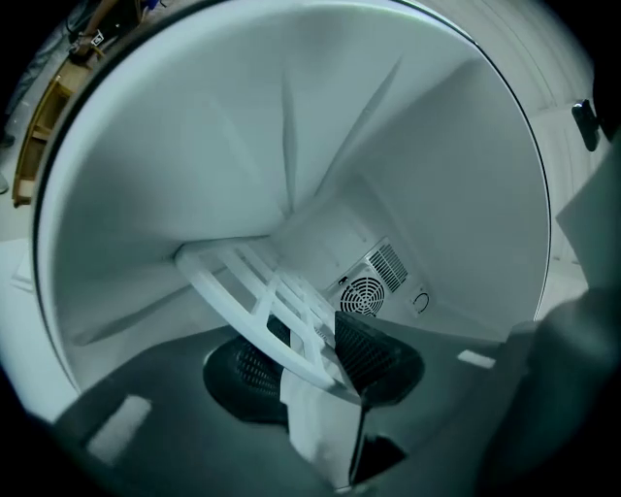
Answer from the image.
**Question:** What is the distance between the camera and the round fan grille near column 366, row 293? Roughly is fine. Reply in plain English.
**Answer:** Roughly 221 mm.

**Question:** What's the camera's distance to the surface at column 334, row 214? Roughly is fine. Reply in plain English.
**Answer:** Maybe 217 mm.

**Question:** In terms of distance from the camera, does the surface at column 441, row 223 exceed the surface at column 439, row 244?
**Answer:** no

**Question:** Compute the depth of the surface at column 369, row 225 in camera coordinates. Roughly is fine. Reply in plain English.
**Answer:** 226 mm or so.

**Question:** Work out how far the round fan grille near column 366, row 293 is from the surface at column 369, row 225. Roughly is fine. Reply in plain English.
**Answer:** Roughly 110 mm in a straight line.

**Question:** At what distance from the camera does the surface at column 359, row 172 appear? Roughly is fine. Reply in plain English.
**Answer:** Close to 211 mm.

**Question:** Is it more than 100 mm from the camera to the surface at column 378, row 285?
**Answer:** yes

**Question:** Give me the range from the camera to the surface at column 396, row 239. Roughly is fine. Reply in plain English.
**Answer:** Estimated at 234 mm.

